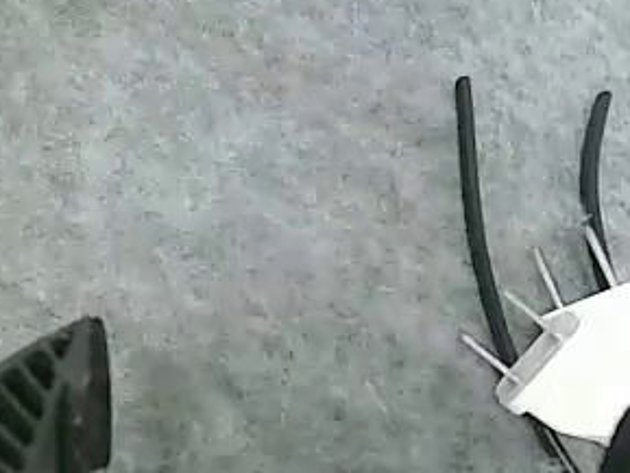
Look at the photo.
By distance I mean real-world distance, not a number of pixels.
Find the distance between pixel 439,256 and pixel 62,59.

9.3 cm

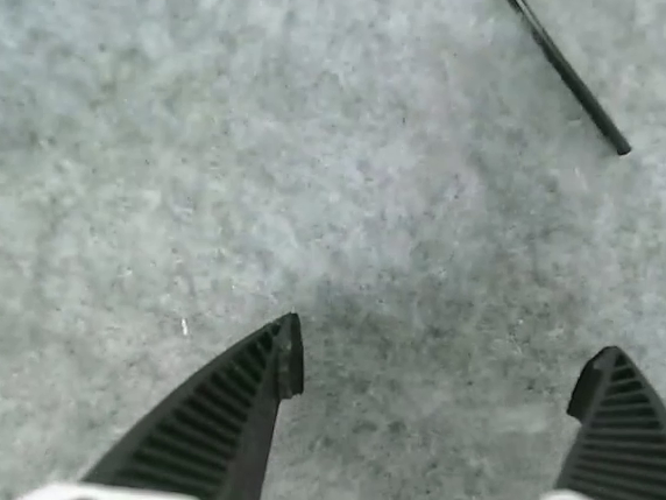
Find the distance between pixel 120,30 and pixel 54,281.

6.4 cm

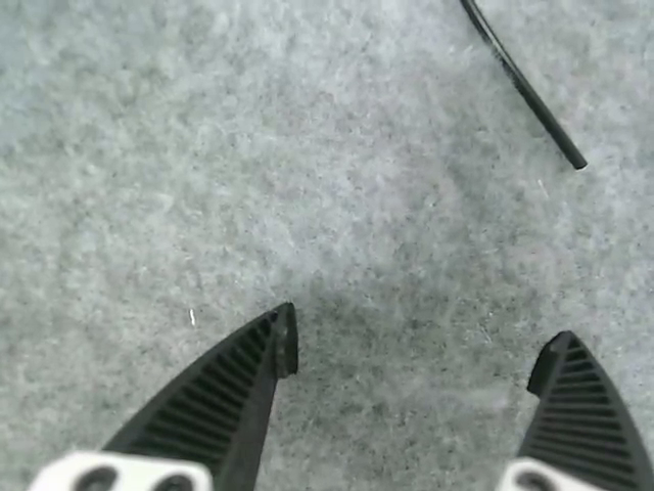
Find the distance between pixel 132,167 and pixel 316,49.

6.5 cm

